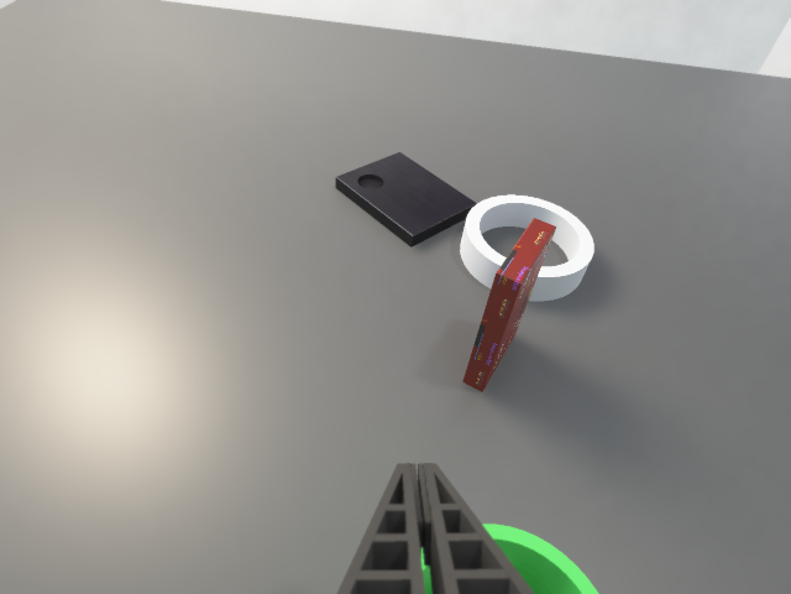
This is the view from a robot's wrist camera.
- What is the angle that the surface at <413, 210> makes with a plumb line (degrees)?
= 90
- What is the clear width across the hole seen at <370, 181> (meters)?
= 0.02
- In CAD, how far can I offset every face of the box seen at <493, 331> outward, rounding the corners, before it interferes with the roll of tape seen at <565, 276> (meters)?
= 0.03
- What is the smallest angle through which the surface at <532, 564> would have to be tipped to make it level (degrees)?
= 88
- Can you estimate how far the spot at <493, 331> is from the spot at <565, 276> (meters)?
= 0.11
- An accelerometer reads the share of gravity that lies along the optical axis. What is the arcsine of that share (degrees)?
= 45
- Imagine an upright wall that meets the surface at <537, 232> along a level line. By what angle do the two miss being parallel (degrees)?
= 90
